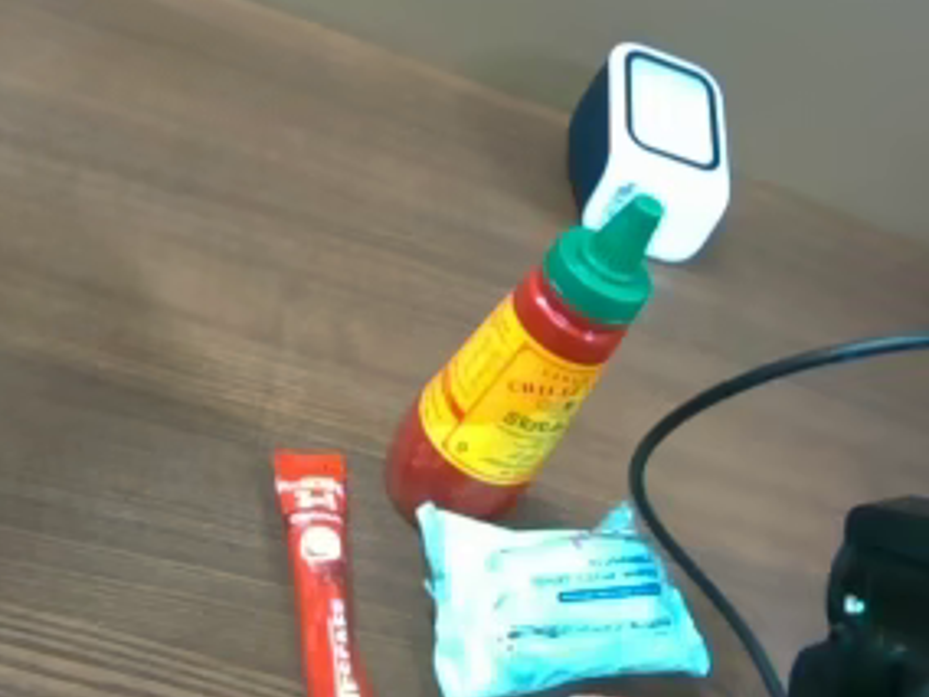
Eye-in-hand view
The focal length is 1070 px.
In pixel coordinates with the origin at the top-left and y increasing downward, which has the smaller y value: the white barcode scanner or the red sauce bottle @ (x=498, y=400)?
the white barcode scanner
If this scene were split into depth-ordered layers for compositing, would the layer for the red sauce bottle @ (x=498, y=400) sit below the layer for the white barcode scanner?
no
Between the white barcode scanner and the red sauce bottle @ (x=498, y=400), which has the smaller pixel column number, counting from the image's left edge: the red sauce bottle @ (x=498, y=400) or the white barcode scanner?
the red sauce bottle
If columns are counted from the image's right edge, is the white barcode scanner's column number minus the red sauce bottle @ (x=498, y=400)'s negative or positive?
negative
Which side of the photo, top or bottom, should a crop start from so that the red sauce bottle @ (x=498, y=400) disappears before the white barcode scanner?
bottom
